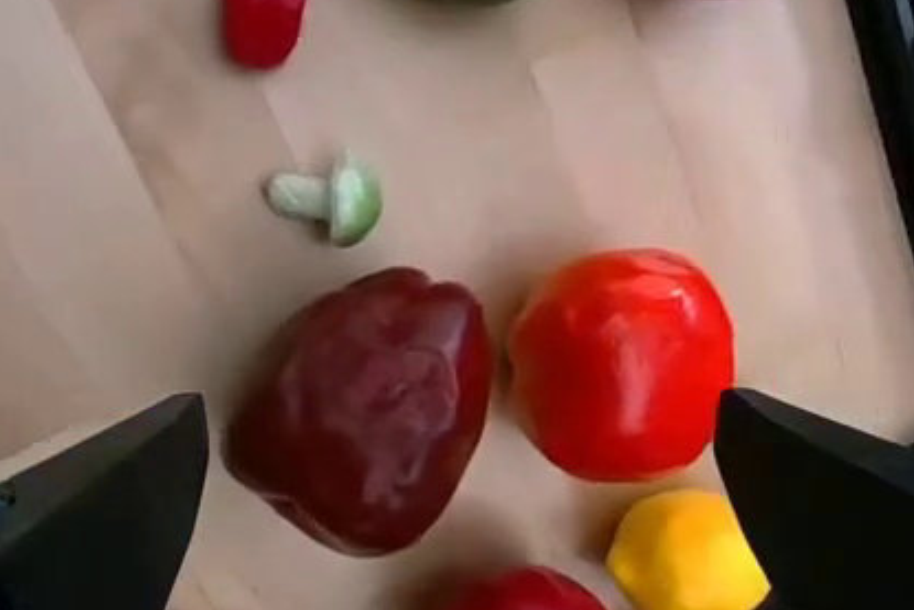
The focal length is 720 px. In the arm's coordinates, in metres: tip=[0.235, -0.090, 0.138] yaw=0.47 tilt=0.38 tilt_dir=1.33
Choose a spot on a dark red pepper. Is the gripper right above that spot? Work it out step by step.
Dark red pepper: pixel (357, 410)
Going straight down, the gripper lands at: (342, 355)
Error right in the image: about 0.003 m
Error up in the image: about -0.015 m
Image right, in the arm's axes = (cos(yaw), sin(yaw)) = (cos(0.47), sin(0.47)) = (0.892, 0.453)
Image up, in the arm's axes = (-sin(yaw), cos(yaw)) = (-0.453, 0.892)
Move = error right * image right + error up * image up = 0.003 * (0.892, 0.453) + (-0.015) * (-0.453, 0.892) = (0.009, -0.012) m
Target = tip + move = (0.235, -0.090) + (0.009, -0.012) = (0.244, -0.102) m
Distance to move = sqrt(0.009^2 + (-0.012)^2) = 0.015 m
Lined up (within 0.02 m)? 0.015 < 0.02, so yes
